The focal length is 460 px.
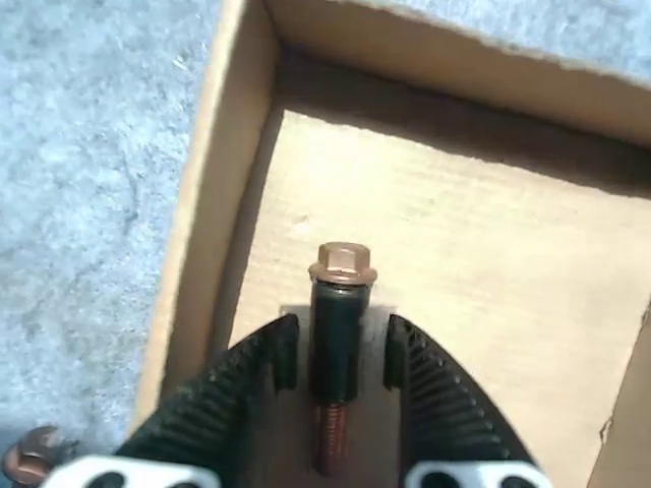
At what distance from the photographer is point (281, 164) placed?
5.67 inches

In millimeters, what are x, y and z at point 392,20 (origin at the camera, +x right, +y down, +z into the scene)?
(12, -47, 98)

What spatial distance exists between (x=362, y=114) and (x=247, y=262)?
0.195 ft

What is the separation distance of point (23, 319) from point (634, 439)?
20.0cm

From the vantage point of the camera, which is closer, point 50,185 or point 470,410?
point 470,410

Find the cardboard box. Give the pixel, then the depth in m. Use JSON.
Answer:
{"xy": [244, 202], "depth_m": 0.144}

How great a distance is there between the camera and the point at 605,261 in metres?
0.15

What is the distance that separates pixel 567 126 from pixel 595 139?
0.01 meters

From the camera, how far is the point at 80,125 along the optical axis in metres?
0.14

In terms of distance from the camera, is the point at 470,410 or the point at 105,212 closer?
the point at 470,410

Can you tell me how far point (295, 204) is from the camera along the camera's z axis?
0.478 ft

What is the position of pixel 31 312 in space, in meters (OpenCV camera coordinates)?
(-0.098, 0.022, 0.147)

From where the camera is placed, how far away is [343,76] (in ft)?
0.46

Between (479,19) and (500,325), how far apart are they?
0.324 feet

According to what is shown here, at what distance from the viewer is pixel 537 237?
0.494 ft

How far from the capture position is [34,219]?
0.472 feet

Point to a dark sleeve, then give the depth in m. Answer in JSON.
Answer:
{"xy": [337, 326], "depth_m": 0.122}

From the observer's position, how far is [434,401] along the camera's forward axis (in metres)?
0.10
